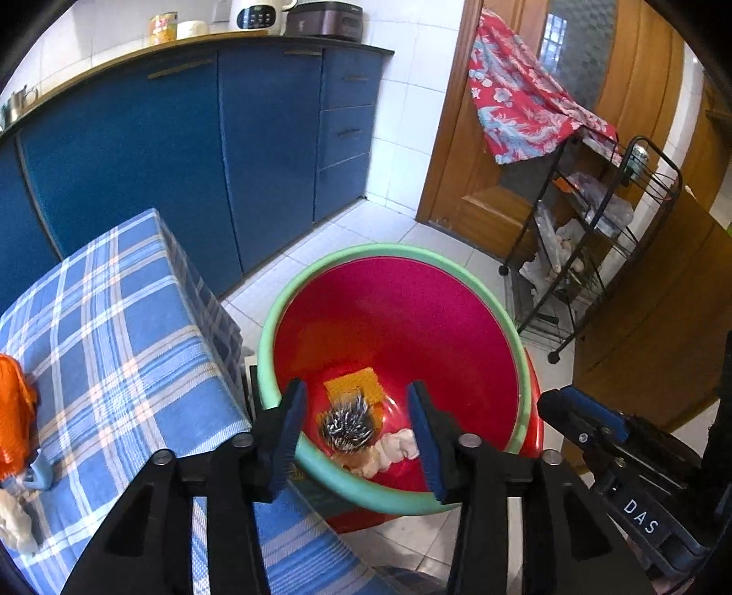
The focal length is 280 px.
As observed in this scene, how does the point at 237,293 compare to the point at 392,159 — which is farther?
the point at 392,159

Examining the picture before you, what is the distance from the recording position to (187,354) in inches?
6.60

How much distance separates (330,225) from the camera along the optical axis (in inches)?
47.09

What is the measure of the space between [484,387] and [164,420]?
0.30 meters

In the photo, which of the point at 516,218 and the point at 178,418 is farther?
the point at 516,218

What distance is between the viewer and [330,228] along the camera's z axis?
118.2 cm

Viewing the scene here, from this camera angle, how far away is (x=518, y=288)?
0.92 m

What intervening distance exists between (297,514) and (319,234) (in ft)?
3.69

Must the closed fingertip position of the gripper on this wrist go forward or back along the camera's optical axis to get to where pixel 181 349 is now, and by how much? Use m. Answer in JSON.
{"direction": "forward", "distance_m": 0.038}

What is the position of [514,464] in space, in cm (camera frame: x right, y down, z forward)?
(4.7, 4.6, 6.7)

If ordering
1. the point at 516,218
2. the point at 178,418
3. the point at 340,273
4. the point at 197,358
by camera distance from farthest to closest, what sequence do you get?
the point at 516,218
the point at 340,273
the point at 197,358
the point at 178,418

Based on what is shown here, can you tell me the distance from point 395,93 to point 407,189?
1.543 feet

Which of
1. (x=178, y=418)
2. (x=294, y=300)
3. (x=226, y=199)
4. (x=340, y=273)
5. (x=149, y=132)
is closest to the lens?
(x=178, y=418)

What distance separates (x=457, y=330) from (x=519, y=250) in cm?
99.5

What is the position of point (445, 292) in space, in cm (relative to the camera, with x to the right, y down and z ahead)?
(9.6, -2.3, 30.4)

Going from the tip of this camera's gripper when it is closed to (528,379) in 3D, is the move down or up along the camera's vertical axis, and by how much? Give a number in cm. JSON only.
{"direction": "down", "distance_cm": 2.8}

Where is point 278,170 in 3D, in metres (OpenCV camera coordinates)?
(-0.253, -0.445, 0.778)

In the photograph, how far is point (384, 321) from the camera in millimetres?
351

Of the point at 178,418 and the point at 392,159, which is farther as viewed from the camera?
the point at 392,159

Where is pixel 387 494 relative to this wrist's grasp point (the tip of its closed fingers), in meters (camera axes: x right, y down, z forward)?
(0.016, 0.069, 0.006)

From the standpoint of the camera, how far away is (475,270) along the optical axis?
1.12 metres

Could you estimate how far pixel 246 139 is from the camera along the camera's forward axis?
60.5 centimetres

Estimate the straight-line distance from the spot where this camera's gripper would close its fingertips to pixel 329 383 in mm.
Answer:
290

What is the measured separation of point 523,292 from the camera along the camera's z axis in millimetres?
894

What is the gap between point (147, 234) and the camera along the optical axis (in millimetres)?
246

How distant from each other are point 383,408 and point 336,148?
953 mm

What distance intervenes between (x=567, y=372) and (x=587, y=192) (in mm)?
650
